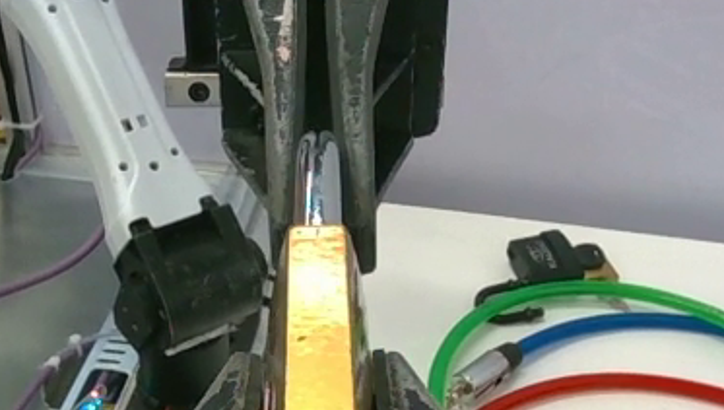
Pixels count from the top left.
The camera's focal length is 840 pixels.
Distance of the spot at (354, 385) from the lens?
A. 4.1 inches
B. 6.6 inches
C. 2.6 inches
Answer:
A
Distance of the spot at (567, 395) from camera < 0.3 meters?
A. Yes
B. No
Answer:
B
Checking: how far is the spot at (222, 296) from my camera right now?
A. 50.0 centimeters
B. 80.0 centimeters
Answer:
A
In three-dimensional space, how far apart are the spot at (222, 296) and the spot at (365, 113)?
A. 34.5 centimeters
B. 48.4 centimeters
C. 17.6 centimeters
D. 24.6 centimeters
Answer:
A
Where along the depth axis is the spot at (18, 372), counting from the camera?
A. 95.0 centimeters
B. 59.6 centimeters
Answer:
B
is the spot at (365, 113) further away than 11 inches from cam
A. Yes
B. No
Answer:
B
